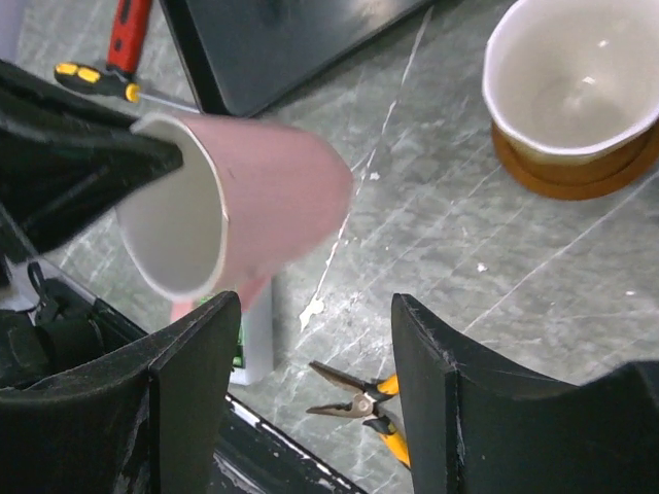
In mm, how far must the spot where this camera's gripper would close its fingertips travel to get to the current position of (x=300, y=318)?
267

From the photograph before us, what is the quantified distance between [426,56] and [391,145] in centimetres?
7.3

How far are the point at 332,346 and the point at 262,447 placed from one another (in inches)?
5.25

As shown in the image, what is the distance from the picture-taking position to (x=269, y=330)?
417 mm

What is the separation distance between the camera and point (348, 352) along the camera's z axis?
39.2cm

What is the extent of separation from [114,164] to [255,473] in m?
0.358

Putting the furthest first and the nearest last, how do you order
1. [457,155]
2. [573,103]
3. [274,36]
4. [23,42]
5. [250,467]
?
[23,42] > [250,467] > [274,36] > [457,155] > [573,103]

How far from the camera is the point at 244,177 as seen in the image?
18.7 centimetres

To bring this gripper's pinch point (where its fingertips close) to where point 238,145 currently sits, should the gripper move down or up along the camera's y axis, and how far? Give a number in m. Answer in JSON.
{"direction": "up", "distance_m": 0.062}

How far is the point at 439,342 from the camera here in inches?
3.78

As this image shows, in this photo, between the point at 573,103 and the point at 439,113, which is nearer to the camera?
the point at 573,103

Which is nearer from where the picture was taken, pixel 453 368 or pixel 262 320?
pixel 453 368

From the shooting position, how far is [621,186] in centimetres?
28.8

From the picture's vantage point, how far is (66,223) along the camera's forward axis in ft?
0.634

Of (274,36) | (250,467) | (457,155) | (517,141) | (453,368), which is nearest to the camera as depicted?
(453,368)

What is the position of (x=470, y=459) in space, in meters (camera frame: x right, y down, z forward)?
(0.021, 0.031, 0.066)

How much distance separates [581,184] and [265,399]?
329mm

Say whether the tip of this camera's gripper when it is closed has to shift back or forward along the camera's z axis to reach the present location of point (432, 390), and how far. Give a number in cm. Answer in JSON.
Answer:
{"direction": "back", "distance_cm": 6.3}

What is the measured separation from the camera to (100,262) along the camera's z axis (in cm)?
52.3

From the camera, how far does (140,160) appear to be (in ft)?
0.669

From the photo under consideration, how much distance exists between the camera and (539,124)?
0.309 metres

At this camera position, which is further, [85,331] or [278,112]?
[85,331]

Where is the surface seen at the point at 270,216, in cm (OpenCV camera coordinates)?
(-2.6, -1.4, 20.0)

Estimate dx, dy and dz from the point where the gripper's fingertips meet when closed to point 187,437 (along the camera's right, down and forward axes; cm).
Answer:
(-2.6, 2.4, -5.2)

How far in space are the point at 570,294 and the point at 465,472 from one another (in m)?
0.288

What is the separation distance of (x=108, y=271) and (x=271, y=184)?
397mm

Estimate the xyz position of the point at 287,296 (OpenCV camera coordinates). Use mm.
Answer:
(-38, 46, 415)
